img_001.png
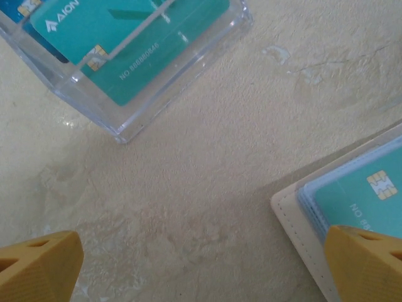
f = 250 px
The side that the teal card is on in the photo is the right.
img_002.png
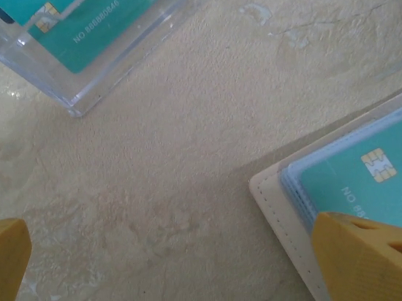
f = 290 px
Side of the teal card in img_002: right.
